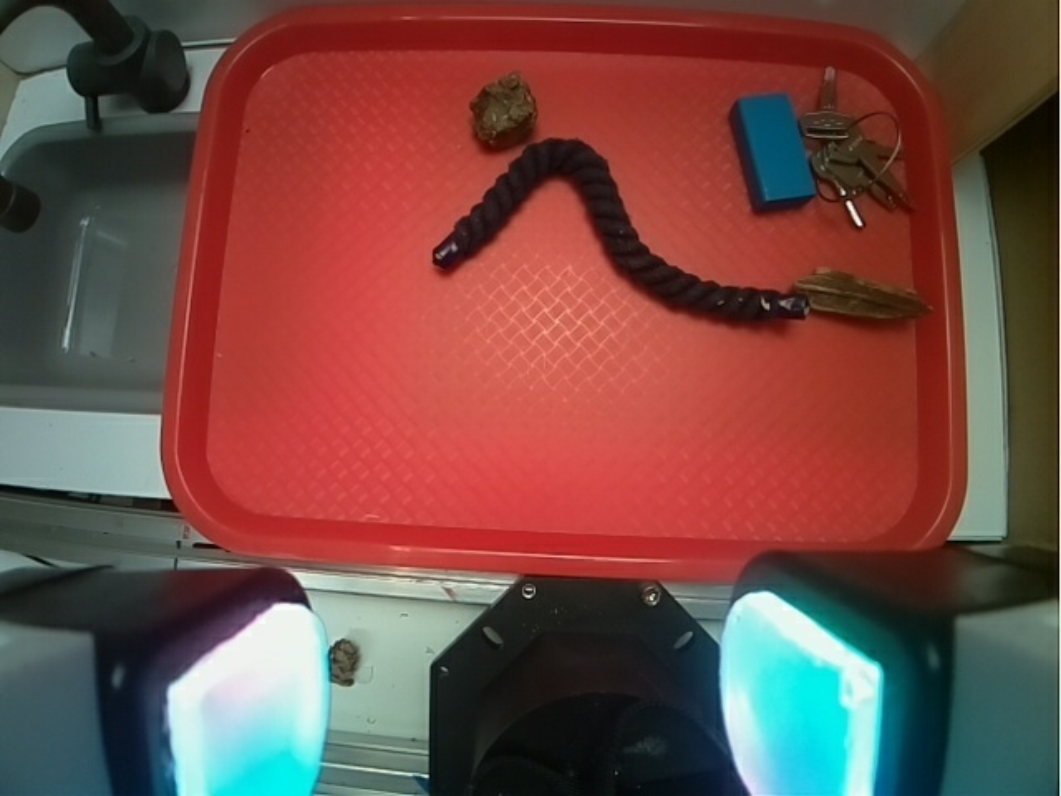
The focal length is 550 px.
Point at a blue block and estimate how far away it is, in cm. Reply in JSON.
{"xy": [773, 150], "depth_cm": 27.9}
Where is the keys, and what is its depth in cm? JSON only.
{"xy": [854, 156], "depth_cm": 28.5}
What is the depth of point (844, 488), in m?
0.275
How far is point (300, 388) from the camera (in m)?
0.288
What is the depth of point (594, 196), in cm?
28.4
